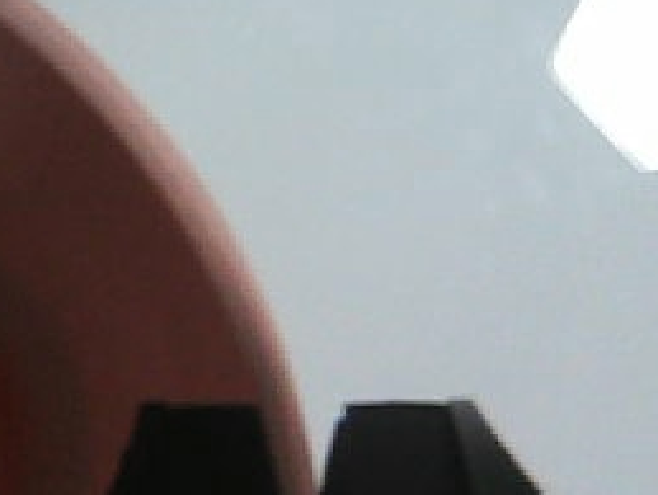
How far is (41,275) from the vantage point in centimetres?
15.5

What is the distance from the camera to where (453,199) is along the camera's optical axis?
1.401ft

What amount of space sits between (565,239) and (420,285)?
7.1cm

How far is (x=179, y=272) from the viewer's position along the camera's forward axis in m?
0.14

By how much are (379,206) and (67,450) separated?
25.9cm

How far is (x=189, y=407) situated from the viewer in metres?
0.11

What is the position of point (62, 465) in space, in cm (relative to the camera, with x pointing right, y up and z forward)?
(-3.3, -2.7, 15.6)

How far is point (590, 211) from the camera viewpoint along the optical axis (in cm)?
46.6

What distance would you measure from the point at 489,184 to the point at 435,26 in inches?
2.29

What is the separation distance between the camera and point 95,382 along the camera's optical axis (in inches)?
6.07

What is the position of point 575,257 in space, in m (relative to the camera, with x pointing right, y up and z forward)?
(0.089, -0.003, 0.458)

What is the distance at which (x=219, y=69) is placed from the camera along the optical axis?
0.38 metres

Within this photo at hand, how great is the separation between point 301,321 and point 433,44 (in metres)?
0.11

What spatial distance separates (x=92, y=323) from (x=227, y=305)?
0.02 m

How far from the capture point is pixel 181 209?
0.14 meters

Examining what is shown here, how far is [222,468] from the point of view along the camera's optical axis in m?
0.10

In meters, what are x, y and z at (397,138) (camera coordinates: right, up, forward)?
(0.023, 0.036, 0.416)

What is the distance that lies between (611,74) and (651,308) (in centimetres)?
9.0
